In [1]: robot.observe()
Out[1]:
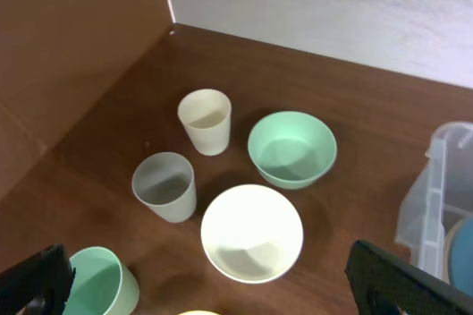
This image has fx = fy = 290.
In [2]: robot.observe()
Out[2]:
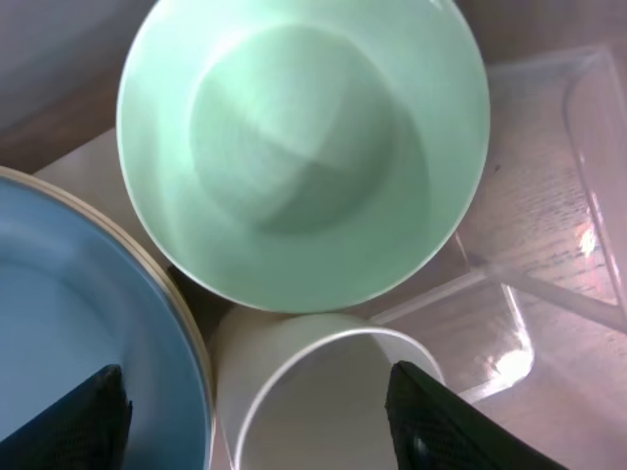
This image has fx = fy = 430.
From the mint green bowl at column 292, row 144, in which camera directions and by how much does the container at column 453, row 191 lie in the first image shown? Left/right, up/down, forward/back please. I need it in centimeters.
17.3 cm to the right; 6.1 cm down; 9.9 cm back.
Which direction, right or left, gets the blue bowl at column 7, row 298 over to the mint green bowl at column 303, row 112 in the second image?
Right.
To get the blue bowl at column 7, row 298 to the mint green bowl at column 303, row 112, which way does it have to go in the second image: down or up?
Up.
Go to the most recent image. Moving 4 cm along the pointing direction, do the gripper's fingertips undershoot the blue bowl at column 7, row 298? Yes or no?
Yes.
